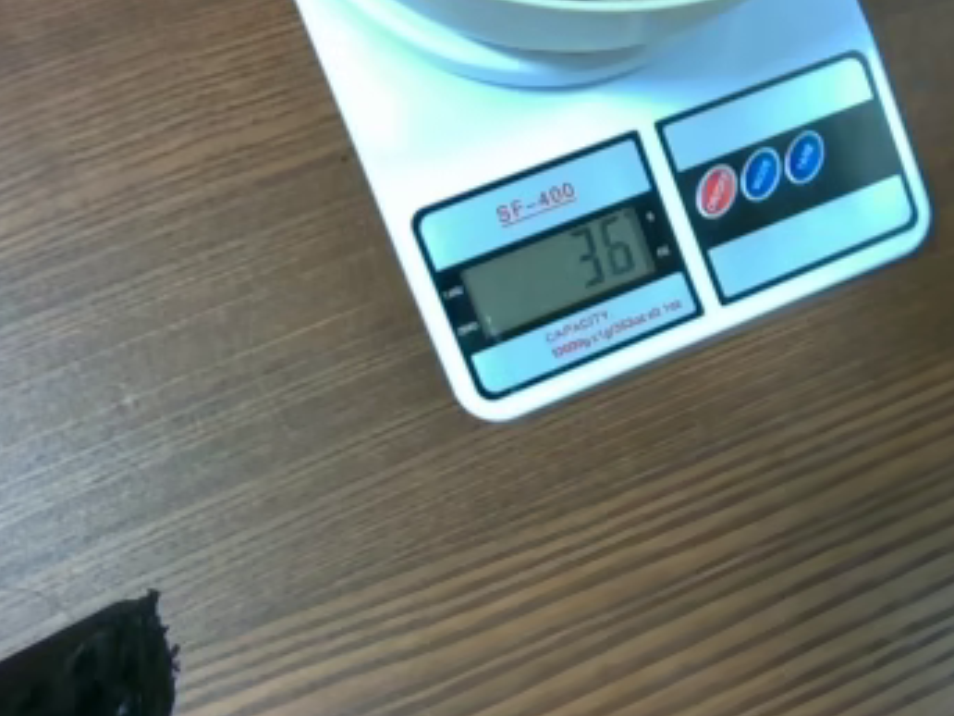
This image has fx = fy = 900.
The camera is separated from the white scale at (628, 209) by 25.3 cm.
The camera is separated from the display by 25.1 cm.
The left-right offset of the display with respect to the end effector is 0.6 cm to the left.
